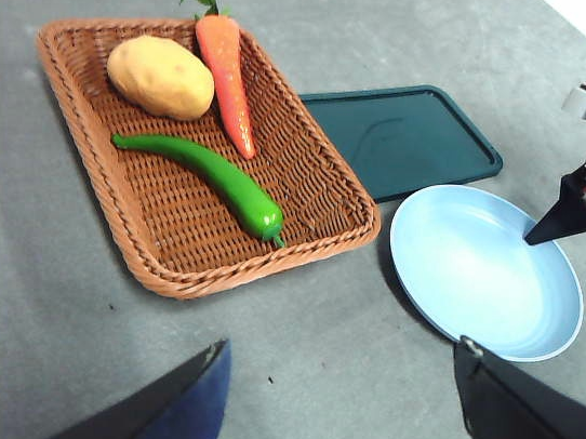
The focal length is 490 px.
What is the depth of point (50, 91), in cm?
44.3
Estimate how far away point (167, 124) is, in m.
0.452
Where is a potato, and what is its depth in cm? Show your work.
Position in the image: (157, 75)
Edges: (143, 107), (180, 45)
Span in pixels = sqrt((180 - 143)^2 + (107 - 45)^2) = 72 px
Real span: about 6.2 cm
Depth = focal length * real span / span in pixels = 490 * 6.2 / 72 = 42.2 cm
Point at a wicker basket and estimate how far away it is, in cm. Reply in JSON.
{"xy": [183, 245], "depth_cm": 38.0}
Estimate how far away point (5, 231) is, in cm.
35.1
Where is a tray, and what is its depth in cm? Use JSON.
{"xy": [407, 140], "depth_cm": 57.4}
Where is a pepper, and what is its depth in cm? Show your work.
Position in the image: (257, 213)
Edges: (143, 134), (282, 225)
Span in pixels = sqrt((282 - 143)^2 + (225 - 134)^2) = 166 px
Real span: about 14.2 cm
Depth = focal length * real span / span in pixels = 490 * 14.2 / 166 = 41.9 cm
